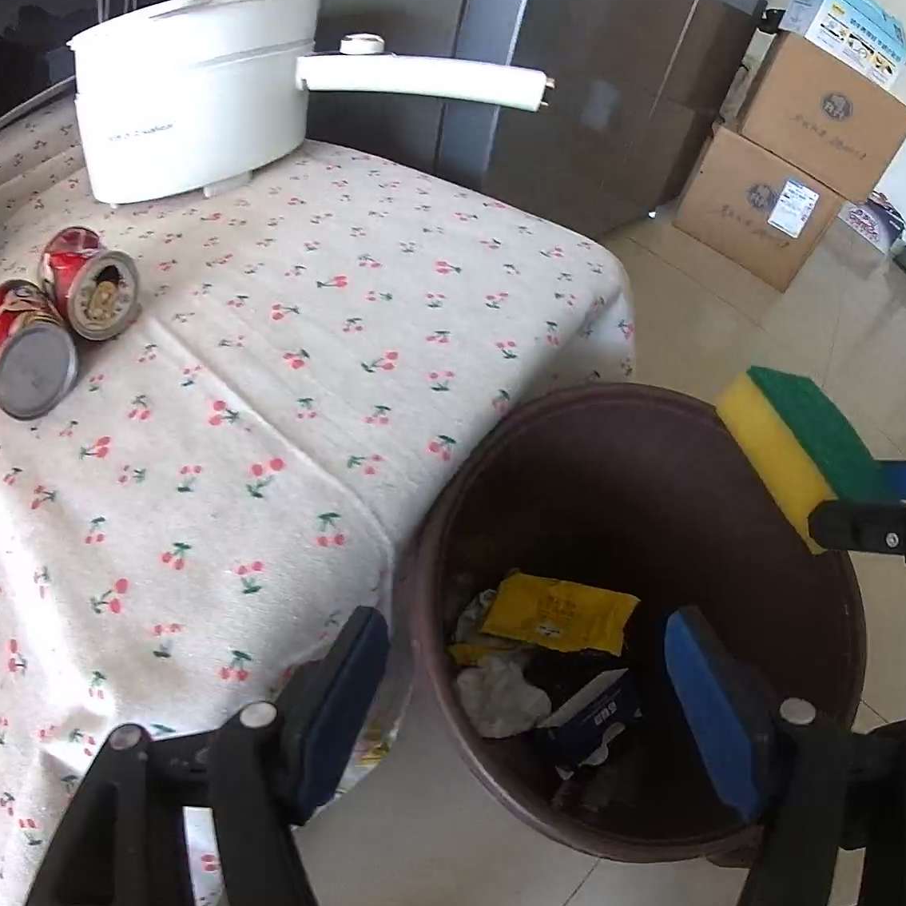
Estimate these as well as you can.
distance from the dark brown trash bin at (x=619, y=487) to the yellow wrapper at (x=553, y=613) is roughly 127 mm
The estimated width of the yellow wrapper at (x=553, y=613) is 60 mm.
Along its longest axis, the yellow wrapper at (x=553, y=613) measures 112 mm.
